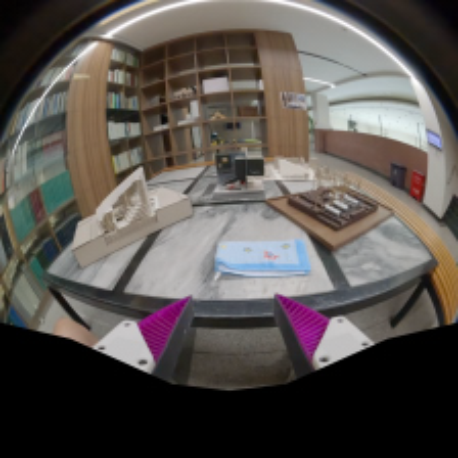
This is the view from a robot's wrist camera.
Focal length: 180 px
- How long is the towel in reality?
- ~25.0 centimetres.
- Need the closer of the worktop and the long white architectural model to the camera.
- The worktop.
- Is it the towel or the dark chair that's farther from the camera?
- The dark chair.
